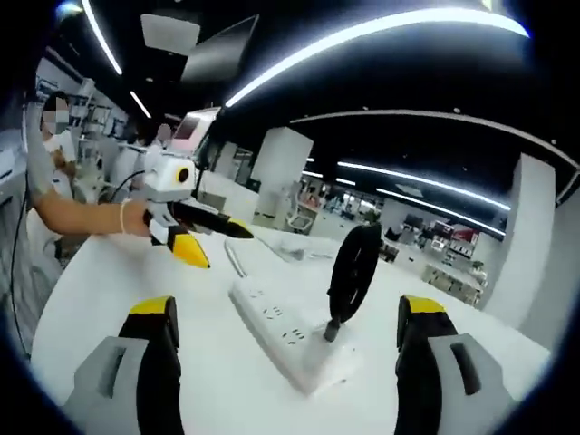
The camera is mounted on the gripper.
The depth offset of point (289, 227) relative to the white charger at (329, 349) is 3.333 m.
Subtracting the depth of the white power strip at (276, 326) from that of point (287, 215) gives 3.548 m.
Of the pair point (235, 200) and point (145, 282), the one farther out is point (235, 200).
As the crow flies, the white power strip at (276, 326) to the white charger at (329, 349) is 0.071 m.
Of point (282, 352) and point (143, 100), the one in front from the camera's view is point (282, 352).
The distance from point (282, 352) to point (136, 266) is 0.247 m.
Measured in 3D, the distance from point (287, 215) to point (235, 200) is 1.682 m.
